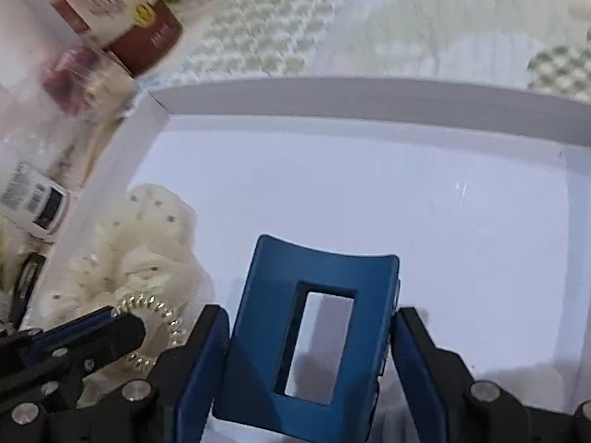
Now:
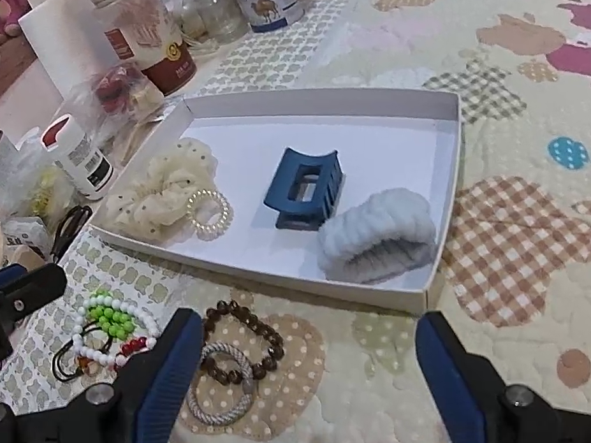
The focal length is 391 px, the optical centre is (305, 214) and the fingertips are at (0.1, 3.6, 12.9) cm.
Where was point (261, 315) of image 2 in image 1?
out of view
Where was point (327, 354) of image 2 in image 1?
out of view
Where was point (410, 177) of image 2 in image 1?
[534, 276]
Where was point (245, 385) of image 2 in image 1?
out of view
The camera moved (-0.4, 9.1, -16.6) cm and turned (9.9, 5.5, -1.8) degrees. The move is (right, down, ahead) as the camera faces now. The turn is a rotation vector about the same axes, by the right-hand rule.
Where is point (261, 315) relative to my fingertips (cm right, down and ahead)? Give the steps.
Match in image 1: out of view, so can't triangulate
Depth ~ 28.3 cm
Right of the camera ~ -3.2 cm
Down from the camera ~ 7.5 cm
Offset = (right, down, depth) - fingertips = (-3.2, 7.5, 28.3) - (0.1, 3.6, 12.9) = (-3.3, 3.9, 15.4) cm
Between the fingers? no
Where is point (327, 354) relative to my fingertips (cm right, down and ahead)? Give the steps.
Match in image 1: out of view, so can't triangulate
Depth ~ 25.1 cm
Right of the camera ~ 1.5 cm
Down from the camera ~ 9.4 cm
Offset = (right, down, depth) - fingertips = (1.5, 9.4, 25.1) - (0.1, 3.6, 12.9) = (1.4, 5.8, 12.2) cm
Between the fingers? no
